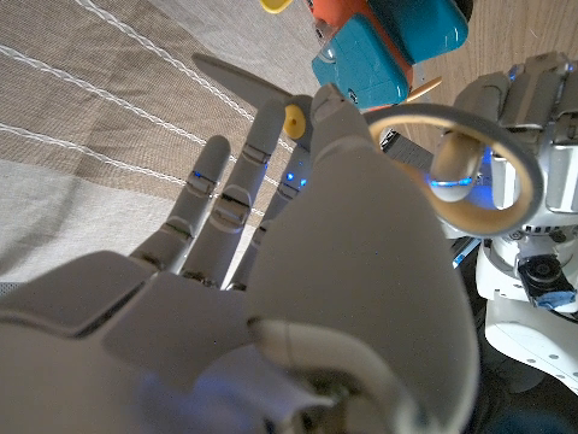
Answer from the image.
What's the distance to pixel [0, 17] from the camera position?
35.3 cm
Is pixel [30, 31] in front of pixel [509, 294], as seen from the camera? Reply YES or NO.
NO
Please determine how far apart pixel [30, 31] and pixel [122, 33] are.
11.9 cm
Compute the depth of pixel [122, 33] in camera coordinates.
44.0 cm
